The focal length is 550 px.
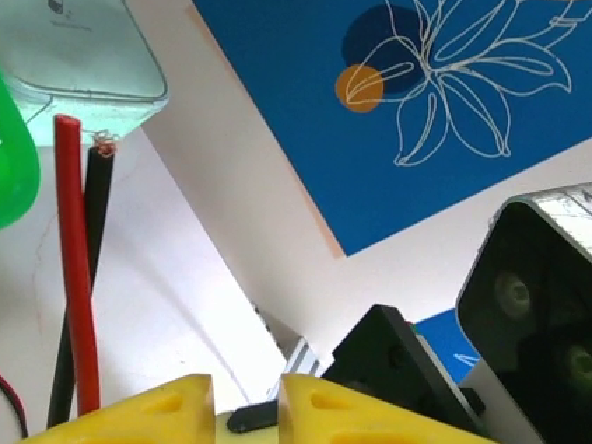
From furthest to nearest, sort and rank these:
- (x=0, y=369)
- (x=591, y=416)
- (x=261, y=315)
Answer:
(x=261, y=315)
(x=0, y=369)
(x=591, y=416)

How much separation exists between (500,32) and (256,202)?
14.84 inches

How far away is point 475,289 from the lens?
0.138 m

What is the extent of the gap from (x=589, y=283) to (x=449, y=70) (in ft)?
2.015

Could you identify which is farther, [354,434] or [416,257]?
[416,257]

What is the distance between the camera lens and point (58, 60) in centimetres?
48.7

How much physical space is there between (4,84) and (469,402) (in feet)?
1.314

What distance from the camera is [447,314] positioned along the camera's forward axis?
76.6 centimetres

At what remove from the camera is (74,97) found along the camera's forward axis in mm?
489

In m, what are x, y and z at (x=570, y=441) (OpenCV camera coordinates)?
(0.056, 0.045, 0.121)

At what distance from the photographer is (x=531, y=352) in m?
0.126

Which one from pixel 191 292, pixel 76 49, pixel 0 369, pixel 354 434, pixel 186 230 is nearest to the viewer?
pixel 354 434

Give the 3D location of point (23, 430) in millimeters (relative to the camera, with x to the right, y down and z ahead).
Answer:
(-205, 157, 400)

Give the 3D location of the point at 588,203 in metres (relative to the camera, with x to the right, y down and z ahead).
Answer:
(0.059, -0.004, 0.118)

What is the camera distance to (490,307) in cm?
13.4

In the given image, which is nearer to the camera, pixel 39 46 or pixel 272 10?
pixel 39 46

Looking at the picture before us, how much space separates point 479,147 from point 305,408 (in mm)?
664

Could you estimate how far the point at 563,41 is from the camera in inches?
25.13

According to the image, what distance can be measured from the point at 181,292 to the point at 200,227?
0.120 m

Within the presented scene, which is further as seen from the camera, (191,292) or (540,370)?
(191,292)

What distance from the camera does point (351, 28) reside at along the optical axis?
2.270 ft

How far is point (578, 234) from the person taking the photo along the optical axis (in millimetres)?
111

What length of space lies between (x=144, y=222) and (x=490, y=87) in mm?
439
